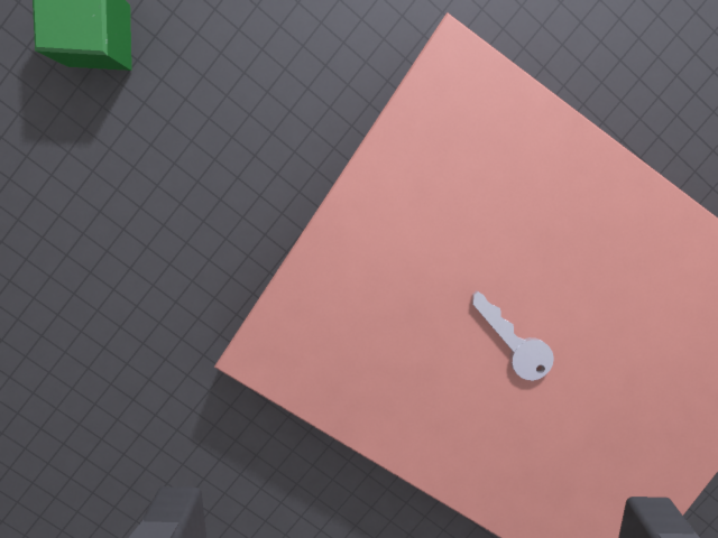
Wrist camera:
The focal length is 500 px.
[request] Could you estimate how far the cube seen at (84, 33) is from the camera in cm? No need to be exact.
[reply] The depth is 20 centimeters.
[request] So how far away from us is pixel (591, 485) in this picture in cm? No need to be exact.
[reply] Roughly 24 centimeters from the viewpoint.
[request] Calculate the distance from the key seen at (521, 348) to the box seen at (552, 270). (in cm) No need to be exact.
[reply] About 4 centimeters, straight-line.
